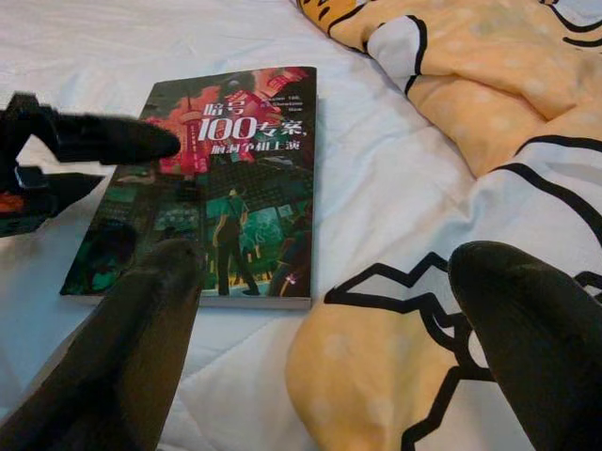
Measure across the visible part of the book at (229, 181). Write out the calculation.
Real size ≈ 13.8 cm
Edge pixels: (112, 179), (314, 183)
Apparent size = sqrt((314 - 112)^2 + (183 - 179)^2) = 202 px
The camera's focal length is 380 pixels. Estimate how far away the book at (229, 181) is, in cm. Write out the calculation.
Depth = focal length * real size / apparent size = 380 * 13.8 / 202 = 26.0 cm
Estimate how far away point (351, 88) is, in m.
0.331
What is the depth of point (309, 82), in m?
0.293
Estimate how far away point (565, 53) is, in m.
0.268
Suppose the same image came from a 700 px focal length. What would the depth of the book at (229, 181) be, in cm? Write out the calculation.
Depth = focal length * real size / apparent size = 700 * 13.8 / 202 = 47.8 cm
